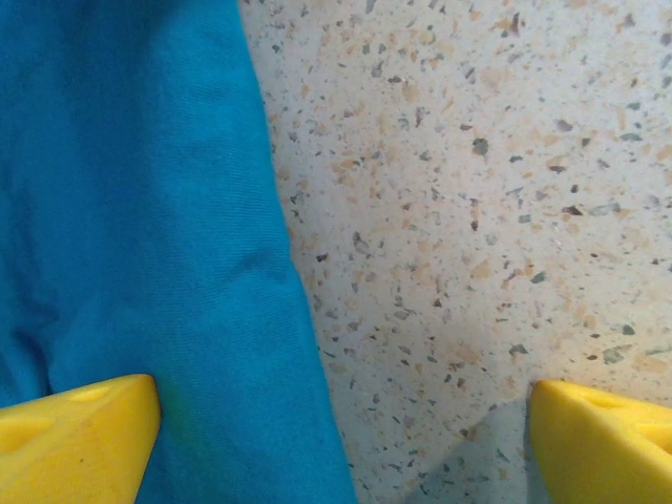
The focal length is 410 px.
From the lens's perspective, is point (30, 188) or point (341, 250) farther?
point (30, 188)

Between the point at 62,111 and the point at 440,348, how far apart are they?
131 mm

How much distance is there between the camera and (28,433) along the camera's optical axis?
0.072 m

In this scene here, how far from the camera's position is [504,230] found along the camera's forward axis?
87mm

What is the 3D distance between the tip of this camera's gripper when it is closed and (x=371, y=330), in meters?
0.020

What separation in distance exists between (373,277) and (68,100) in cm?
10.6

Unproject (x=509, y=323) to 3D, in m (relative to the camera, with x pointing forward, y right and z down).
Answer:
(0.090, 0.038, 0.016)

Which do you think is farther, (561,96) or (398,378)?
(398,378)

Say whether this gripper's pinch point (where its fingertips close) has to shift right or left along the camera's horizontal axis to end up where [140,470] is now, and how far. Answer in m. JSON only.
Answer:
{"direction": "left", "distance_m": 0.043}

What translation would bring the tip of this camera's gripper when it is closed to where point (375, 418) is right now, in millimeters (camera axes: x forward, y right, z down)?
(17, 9, 11)

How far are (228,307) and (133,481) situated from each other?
41mm

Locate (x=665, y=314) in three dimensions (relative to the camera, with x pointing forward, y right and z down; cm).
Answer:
(7.6, 6.2, 1.2)

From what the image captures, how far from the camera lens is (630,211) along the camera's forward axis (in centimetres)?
7.6

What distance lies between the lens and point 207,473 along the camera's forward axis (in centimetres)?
9.5

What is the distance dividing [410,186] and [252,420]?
0.064 meters

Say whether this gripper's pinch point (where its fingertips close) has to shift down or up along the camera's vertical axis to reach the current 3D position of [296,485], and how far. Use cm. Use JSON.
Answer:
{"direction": "down", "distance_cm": 2.0}

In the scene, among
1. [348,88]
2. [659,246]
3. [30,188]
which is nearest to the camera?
[659,246]

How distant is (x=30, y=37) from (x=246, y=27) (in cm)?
7.7

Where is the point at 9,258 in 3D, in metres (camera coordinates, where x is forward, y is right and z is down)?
(0.145, -0.117, 0.003)

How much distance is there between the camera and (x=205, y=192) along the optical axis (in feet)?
0.306

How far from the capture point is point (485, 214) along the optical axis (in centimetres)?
8.8

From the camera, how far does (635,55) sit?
0.072 metres

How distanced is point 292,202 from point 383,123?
0.032 m

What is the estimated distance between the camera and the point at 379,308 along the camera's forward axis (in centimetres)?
10.4

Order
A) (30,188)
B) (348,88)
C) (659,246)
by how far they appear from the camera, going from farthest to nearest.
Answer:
1. (30,188)
2. (348,88)
3. (659,246)

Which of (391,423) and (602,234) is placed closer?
(602,234)

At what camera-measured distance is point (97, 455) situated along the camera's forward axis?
0.237ft
